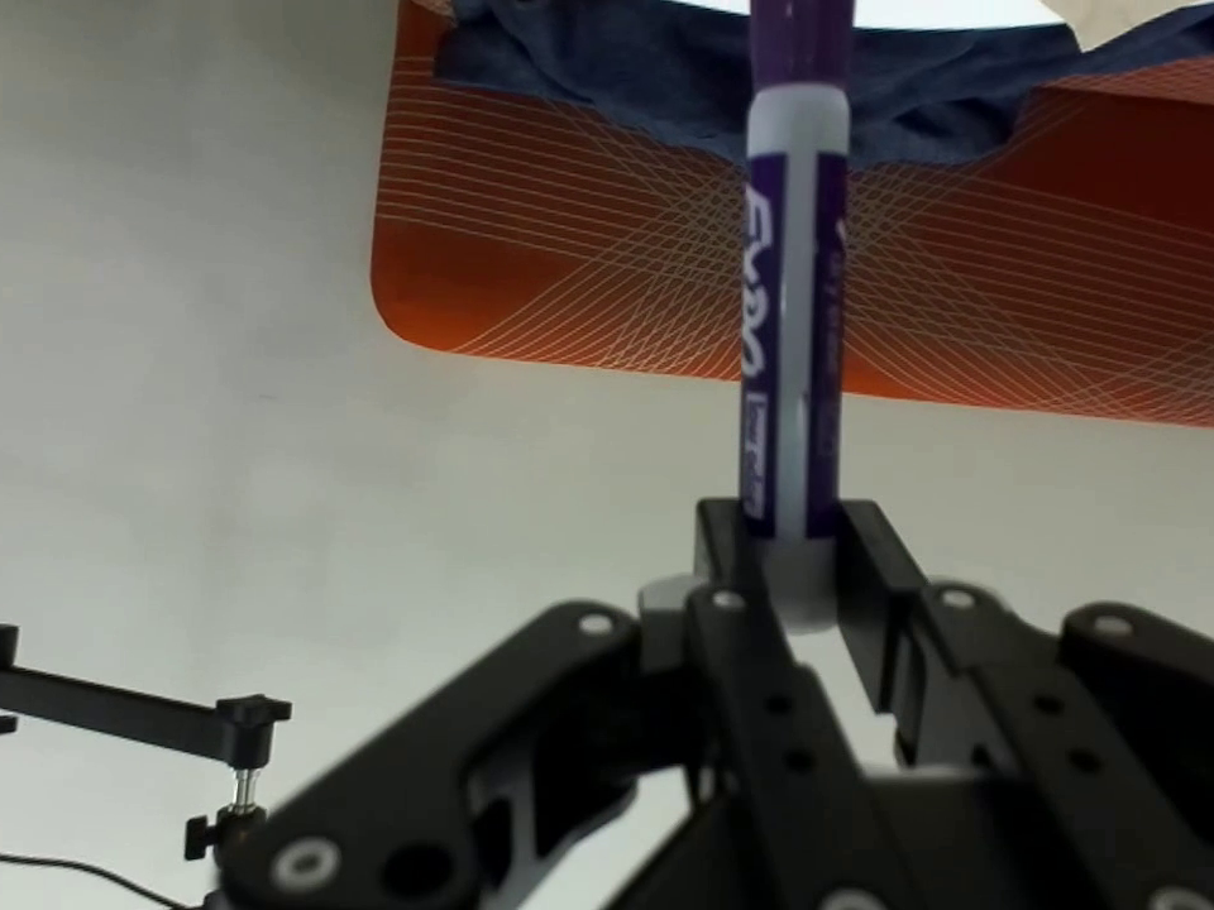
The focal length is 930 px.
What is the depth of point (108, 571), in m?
1.155
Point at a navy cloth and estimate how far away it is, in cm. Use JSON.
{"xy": [640, 58], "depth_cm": 85.3}
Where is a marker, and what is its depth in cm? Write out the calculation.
Position in the image: (797, 134)
Endpoints: (742, 313), (841, 315)
Apparent size = sqrt((841 - 742)^2 + (315 - 313)^2) = 99 px
True size ≈ 1.7 cm
Depth = focal length * true size / apparent size = 930 * 1.7 / 99 = 16.0 cm
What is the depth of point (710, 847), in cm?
8.6
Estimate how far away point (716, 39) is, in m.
0.831
